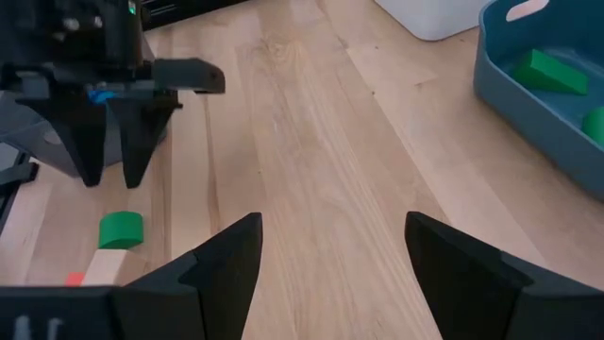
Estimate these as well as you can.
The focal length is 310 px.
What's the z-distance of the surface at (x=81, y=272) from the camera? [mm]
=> 257 mm
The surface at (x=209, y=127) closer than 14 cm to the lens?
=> no
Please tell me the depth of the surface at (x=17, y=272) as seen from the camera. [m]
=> 0.285 m
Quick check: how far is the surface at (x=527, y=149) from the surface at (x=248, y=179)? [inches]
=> 10.1 in
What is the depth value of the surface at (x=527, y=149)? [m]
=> 0.268 m
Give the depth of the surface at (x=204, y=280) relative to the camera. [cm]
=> 6.0 cm
